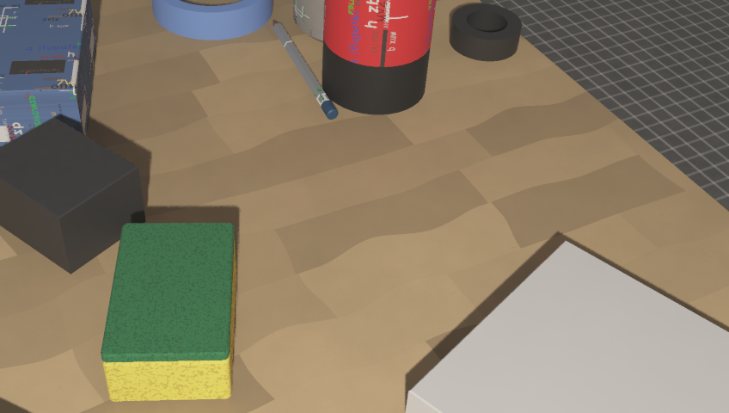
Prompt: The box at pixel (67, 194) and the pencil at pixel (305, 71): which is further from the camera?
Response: I think the pencil.

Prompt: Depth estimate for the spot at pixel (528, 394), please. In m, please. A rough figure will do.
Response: It's roughly 0.46 metres from the lens.

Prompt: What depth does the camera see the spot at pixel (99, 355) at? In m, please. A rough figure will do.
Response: The camera is 0.49 metres from the spot at pixel (99, 355).

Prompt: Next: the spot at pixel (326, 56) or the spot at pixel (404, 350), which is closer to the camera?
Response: That's the spot at pixel (404, 350).

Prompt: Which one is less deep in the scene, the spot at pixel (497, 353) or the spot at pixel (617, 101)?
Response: The spot at pixel (497, 353) is nearer the lens.

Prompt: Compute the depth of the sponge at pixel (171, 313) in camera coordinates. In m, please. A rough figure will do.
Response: The sponge at pixel (171, 313) sits about 0.47 metres away.

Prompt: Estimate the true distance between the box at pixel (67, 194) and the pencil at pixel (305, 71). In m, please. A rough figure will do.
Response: approx 0.22 metres

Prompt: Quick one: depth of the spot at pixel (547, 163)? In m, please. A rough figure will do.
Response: Maybe 0.63 metres.

